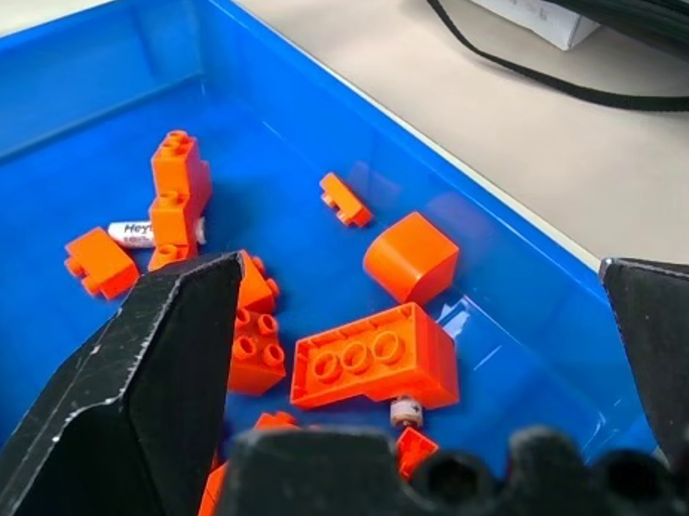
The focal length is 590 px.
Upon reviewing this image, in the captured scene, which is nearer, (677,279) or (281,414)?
(677,279)

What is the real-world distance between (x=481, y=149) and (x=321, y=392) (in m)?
0.186

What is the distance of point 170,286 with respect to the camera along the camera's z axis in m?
0.075

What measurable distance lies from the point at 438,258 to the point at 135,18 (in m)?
0.203

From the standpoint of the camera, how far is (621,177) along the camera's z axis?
0.320 m

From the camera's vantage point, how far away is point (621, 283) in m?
0.092

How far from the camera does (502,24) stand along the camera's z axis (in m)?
0.404

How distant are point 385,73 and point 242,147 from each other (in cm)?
11.5

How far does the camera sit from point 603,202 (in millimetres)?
308

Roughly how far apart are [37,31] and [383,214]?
0.600 feet

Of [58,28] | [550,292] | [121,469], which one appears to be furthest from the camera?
[58,28]

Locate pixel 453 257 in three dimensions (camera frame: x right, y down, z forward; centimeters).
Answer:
(4.5, 0.0, 23.8)

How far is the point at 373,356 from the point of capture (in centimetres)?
20.6

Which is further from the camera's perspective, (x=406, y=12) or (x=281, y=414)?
(x=406, y=12)

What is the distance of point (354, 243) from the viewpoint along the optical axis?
0.907 ft

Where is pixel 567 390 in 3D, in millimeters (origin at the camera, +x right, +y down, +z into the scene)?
(87, 52, 221)

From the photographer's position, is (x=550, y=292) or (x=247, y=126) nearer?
(x=550, y=292)

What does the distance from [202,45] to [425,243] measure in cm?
18.3

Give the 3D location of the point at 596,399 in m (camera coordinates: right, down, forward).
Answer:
(0.095, 0.054, 0.214)

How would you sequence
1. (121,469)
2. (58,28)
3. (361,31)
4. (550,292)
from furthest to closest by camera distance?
(361,31), (58,28), (550,292), (121,469)

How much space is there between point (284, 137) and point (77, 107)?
10.7 cm

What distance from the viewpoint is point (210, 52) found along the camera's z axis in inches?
12.96

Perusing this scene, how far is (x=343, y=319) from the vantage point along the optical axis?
24.9cm
